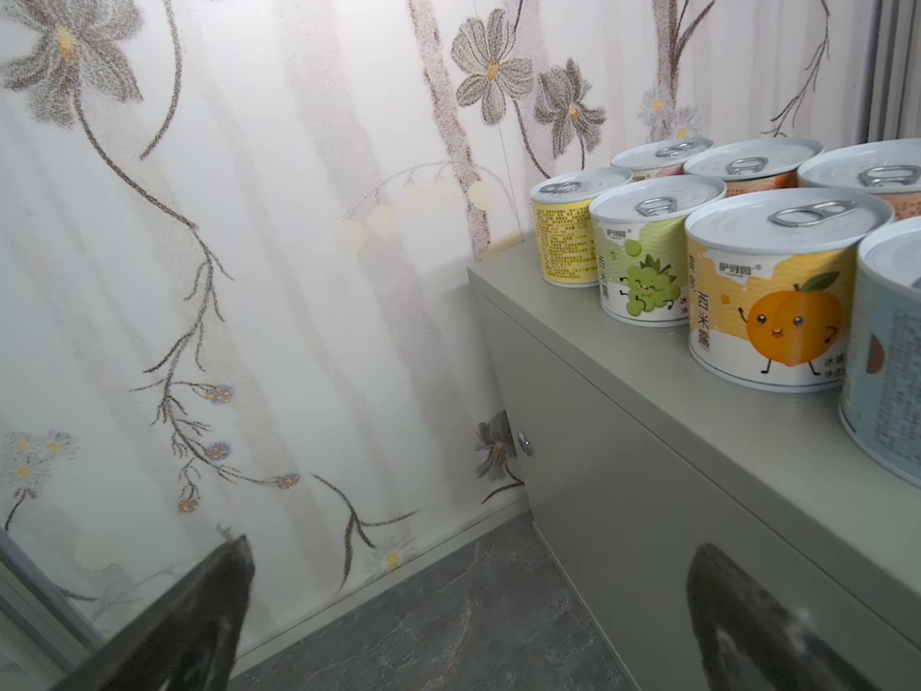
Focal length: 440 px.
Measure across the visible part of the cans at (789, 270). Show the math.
Actual size ≈ 9.2 cm
Edge pixels: (789, 191), (789, 391)
Size in the image = 391 − 191 = 200 px
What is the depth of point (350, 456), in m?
0.537
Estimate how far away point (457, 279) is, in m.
0.528
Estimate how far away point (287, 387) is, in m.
0.487
